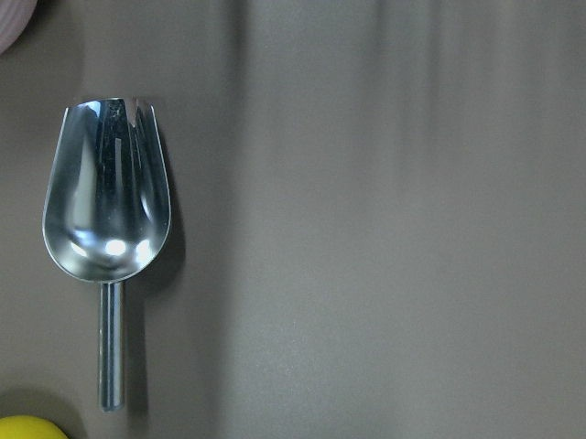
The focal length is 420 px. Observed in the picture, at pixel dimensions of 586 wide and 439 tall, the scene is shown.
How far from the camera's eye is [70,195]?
0.327 m

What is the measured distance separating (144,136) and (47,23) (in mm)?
128

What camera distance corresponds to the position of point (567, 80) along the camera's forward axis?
13.37 inches

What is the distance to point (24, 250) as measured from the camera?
0.363 metres

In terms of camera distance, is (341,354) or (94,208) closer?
(94,208)

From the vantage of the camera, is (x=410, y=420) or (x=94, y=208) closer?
(x=94, y=208)

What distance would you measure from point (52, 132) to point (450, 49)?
1.095 feet

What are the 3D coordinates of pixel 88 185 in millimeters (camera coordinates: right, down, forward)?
(-161, -26, 330)

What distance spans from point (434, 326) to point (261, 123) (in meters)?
0.225

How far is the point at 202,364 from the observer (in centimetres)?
36.7

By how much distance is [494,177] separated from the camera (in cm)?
34.8

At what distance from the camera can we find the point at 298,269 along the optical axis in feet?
1.174

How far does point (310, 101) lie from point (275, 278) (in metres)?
0.150

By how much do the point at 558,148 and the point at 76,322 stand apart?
43.1 centimetres

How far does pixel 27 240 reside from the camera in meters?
0.362

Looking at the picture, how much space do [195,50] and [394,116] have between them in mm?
171

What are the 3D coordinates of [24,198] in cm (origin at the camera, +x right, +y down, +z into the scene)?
(-22.9, -1.7, 35.9)

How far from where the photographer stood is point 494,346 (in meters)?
0.359

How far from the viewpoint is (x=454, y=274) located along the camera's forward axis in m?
0.355

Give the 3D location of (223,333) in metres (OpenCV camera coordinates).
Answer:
(-0.060, 0.099, 0.364)
